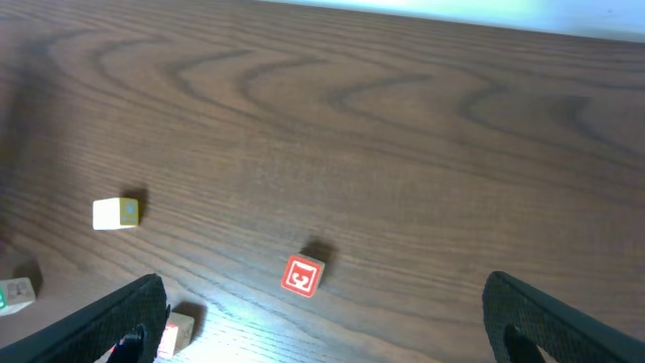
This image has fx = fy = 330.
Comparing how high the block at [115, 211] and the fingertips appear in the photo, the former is higher.
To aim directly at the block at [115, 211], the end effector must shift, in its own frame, down.
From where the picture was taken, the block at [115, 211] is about 33 cm away.
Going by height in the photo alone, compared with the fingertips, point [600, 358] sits lower.
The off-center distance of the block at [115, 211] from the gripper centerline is 21 cm left.
